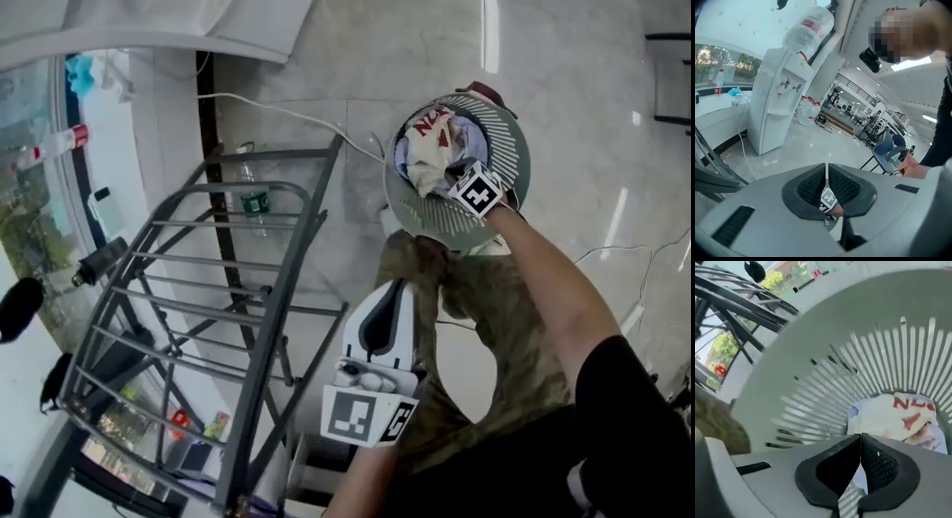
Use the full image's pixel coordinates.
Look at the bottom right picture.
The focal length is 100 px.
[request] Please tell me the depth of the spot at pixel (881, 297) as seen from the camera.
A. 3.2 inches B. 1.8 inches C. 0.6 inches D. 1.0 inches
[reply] A.
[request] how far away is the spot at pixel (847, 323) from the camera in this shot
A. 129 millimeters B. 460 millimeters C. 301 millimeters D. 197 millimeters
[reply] A.
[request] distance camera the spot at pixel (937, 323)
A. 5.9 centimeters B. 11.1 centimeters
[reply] A.
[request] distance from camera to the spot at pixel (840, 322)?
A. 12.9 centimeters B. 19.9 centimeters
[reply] A.
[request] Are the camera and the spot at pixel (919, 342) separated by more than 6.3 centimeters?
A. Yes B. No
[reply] A.
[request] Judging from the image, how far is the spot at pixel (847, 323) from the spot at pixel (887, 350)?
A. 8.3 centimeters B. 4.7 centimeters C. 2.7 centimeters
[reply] A.
